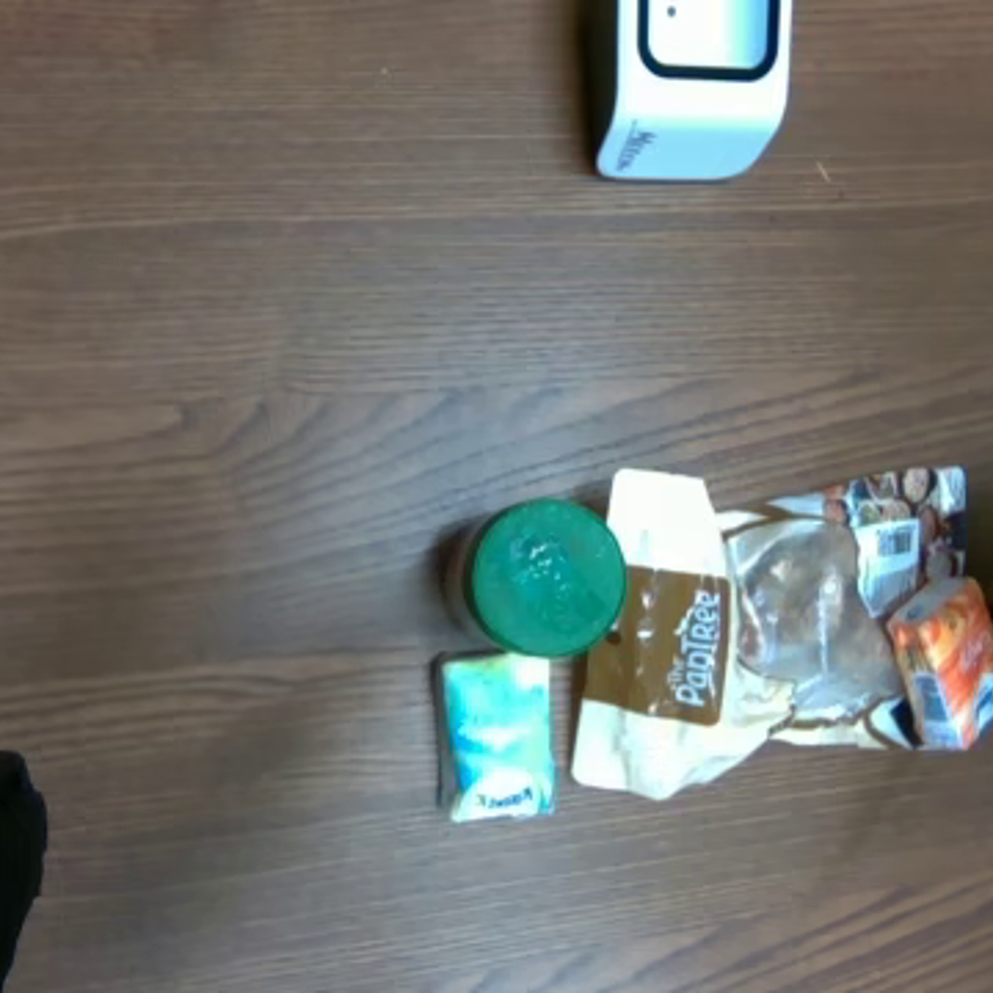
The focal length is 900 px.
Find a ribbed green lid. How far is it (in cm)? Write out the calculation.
Location: (547, 564)
Edges: (546, 500), (546, 655)
Apparent size = 655 - 500 = 155 px
Physical size: about 6.3 cm
Distance = focal length * physical size / apparent size = 900 * 6.3 / 155 = 36.6 cm
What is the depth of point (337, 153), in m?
0.454
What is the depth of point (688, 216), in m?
0.494
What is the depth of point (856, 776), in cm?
48.5
